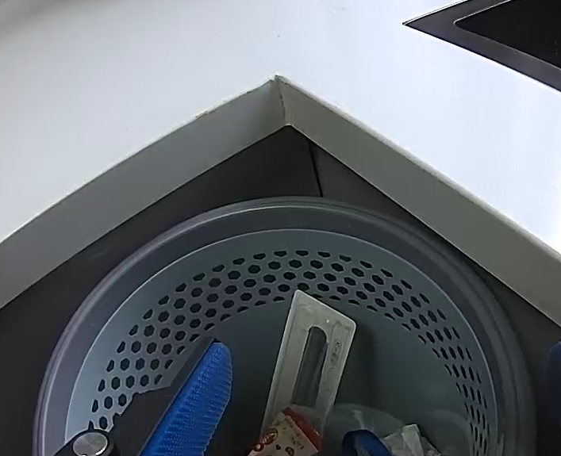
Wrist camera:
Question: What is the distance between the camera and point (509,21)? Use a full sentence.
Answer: Relative to the camera, point (509,21) sits at a depth of 31.5 cm.

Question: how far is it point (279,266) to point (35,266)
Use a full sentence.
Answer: From point (279,266) to point (35,266) it is 16.2 cm.

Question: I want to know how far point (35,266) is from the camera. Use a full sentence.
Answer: The estimated depth of point (35,266) from the camera is 26.2 cm.

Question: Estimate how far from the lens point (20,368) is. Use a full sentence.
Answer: Relative to the camera, point (20,368) sits at a depth of 29.1 cm.

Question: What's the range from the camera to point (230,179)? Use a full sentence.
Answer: From the lens, point (230,179) is about 31.6 cm away.

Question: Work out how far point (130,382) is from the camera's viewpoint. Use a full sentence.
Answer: Looking through the camera, point (130,382) is about 31.7 cm away.

